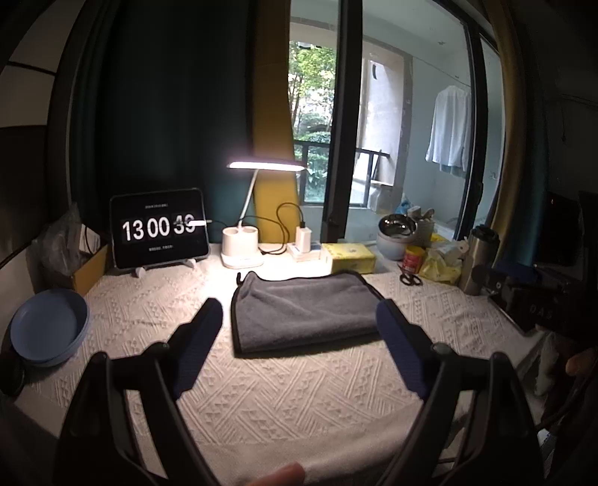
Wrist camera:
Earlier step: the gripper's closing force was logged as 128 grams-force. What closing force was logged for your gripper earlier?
128 grams-force
Let me know the depth of the clock tablet at x=159, y=228. A rough figure will do.
48 centimetres.
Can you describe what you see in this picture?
Two dark gripper arms reach over a table by a window, where a folded grey cloth lies among a lit lamp, a screen showing the time, a blue bowl-like dish and various small items.
Please identify which of the white patterned tablecloth at x=284, y=404 and the lit desk lamp at x=243, y=251 is nearest the camera.
The white patterned tablecloth.
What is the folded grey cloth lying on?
The white textured tablecloth
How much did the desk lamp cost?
I can't tell from the photo
Taking depth into account, what's the distance between the lit desk lamp at x=243, y=251 and the clock tablet at x=159, y=228? A rough figure will do.
22 centimetres.
Checking: how far is the point at x=455, y=367 from my camera right now? A rough figure will do.
6 centimetres.
